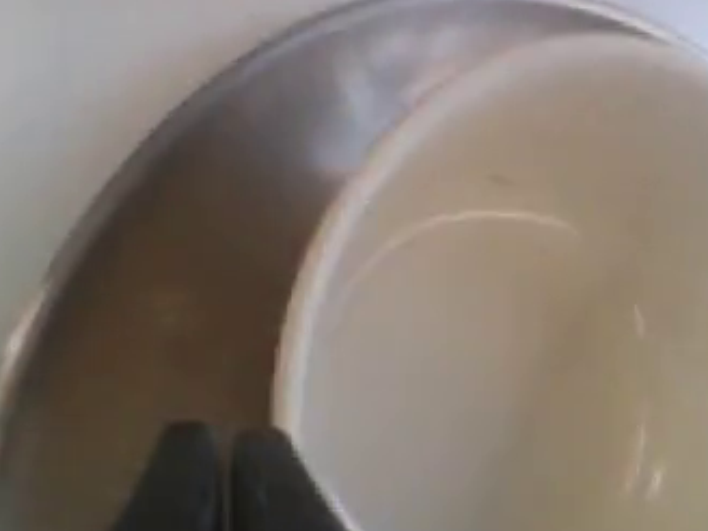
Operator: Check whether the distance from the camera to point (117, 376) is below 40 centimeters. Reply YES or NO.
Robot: YES
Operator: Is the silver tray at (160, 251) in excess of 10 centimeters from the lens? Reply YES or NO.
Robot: YES
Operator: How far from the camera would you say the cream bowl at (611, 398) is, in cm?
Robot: About 24.7 centimeters from the camera.
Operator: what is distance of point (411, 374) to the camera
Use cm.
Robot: Depth: 22.1 centimeters.
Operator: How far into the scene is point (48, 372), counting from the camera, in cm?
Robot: About 18.7 centimeters from the camera.
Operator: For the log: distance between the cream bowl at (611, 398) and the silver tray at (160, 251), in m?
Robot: It comes to 0.109 meters.
